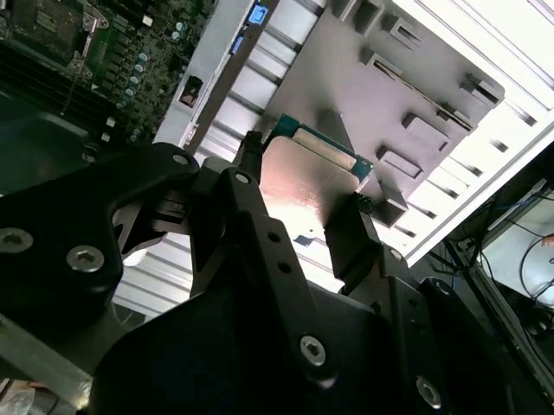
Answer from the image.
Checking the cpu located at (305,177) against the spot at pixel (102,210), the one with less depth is the spot at pixel (102,210).
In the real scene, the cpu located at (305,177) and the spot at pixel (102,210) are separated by 0.084 m, point to point.
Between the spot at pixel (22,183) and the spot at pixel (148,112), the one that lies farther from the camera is the spot at pixel (148,112).
